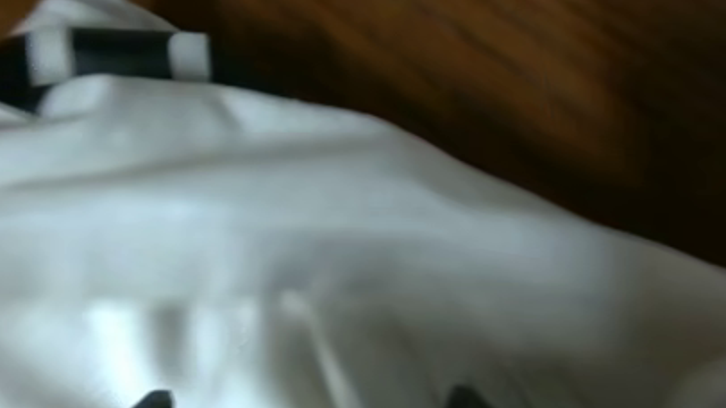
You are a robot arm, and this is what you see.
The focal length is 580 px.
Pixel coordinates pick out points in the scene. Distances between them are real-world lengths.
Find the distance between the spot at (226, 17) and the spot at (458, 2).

About 69 mm.

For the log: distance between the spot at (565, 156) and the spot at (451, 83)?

About 38 mm.

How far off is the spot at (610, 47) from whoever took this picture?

About 173 mm.

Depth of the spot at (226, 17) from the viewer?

About 175 mm.

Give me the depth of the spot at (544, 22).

About 174 mm.

